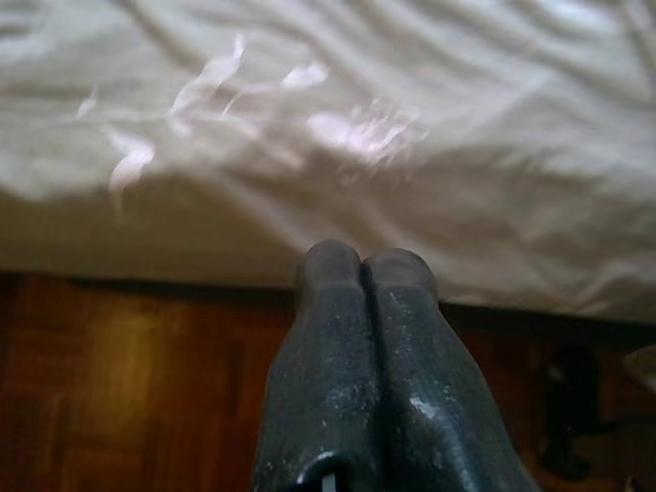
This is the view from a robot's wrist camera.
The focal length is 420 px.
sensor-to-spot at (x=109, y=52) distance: 28 centimeters
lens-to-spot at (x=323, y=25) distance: 27 centimeters
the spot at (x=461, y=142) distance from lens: 26 centimeters
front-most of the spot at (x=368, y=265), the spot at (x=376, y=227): The spot at (x=368, y=265)
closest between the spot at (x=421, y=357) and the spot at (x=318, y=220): The spot at (x=421, y=357)
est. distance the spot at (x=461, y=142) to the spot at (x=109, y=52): 25 centimeters
